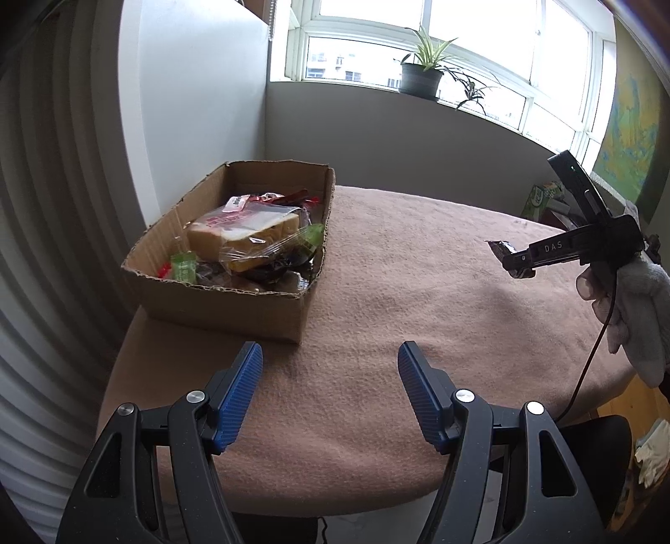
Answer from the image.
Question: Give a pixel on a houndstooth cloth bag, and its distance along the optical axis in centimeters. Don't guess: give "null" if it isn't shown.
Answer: null

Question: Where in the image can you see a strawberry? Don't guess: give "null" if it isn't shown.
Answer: null

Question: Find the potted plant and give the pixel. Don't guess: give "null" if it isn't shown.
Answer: 421,75

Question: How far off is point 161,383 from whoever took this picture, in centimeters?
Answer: 15.9 cm

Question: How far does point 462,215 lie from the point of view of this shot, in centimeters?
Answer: 41.5 cm

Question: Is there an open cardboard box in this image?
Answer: Yep

